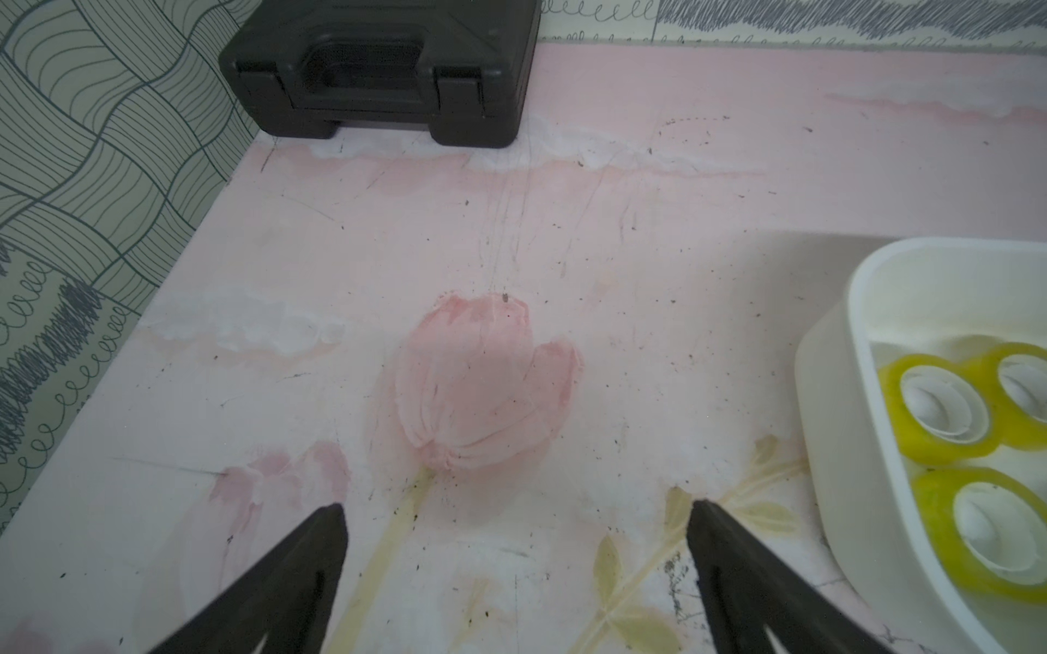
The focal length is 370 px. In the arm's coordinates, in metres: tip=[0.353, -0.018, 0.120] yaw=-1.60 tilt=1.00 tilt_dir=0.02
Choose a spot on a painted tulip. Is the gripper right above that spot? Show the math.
Painted tulip: at (481, 385)
Spot straight below the gripper: (533, 537)
Offset right in the image ≈ -0.028 m
Offset up in the image ≈ 0.075 m
Image right, in the arm's axes = (cos(yaw), sin(yaw)) = (cos(-1.60), sin(-1.60)) = (-0.029, -1.000)
Image up, in the arm's axes = (-sin(yaw), cos(yaw)) = (1.000, -0.029)
Move = offset right × image right + offset up × image up = -0.028 × (-0.029, -1.000) + 0.075 × (1.000, -0.029) = (0.076, 0.026) m
Goal = tip + move = (0.353, -0.018) + (0.076, 0.026) = (0.429, 0.008) m
Distance to move = √(0.076² + 0.026²) = 0.080 m
Lined up (within 0.02 m)? 0.080 ≥ 0.02, so no
